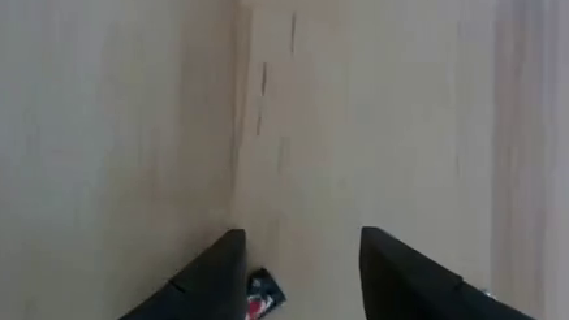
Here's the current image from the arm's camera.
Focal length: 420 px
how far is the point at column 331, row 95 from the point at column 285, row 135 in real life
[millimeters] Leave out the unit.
24
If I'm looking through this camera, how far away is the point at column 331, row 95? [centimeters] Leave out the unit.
16.3
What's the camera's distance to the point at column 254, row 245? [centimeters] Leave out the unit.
14.8
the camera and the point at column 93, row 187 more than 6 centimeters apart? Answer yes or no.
Yes
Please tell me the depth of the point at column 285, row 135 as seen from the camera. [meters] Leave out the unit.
0.155
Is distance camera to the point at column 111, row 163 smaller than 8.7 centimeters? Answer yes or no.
No
